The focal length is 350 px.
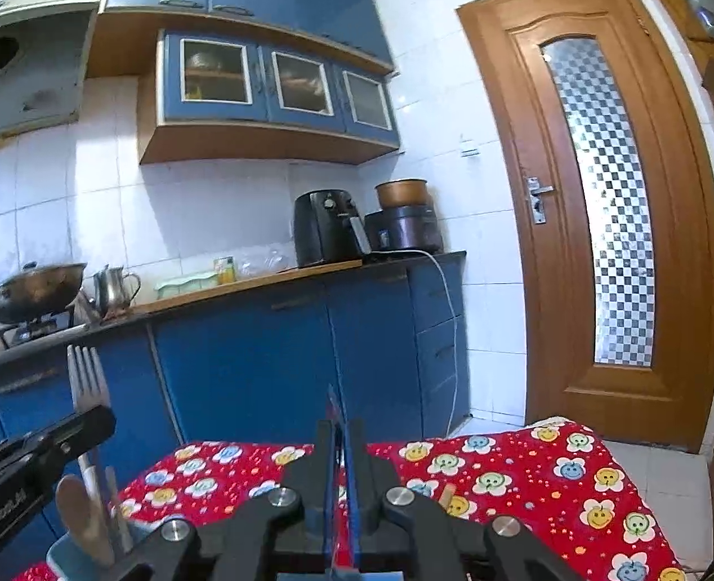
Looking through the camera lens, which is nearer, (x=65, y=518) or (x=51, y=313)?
(x=65, y=518)

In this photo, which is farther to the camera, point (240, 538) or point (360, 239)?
point (360, 239)

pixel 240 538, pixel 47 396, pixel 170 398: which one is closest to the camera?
pixel 240 538

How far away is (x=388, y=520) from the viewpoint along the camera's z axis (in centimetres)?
6.8

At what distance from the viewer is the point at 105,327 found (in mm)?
521

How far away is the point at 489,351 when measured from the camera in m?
1.438

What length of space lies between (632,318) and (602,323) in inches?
5.18

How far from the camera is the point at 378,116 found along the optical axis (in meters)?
1.461

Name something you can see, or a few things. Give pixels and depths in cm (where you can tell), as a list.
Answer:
- red flower-print cloth (548,492): 24.3 cm
- light blue holder (69,562)
- wooden spoon (80,514): 11.8 cm

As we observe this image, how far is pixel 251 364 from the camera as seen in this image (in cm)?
76.4

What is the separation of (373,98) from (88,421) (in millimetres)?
1653

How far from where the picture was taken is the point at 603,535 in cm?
16.8

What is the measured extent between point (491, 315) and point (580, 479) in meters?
1.224

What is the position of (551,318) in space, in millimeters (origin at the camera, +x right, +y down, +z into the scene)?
(765, 83, 1204)

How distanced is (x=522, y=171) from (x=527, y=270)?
1.288ft

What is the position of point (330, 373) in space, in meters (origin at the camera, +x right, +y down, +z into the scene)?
(-0.072, 0.229, 0.934)

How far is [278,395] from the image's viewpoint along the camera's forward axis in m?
0.809

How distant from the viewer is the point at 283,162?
1.455 meters
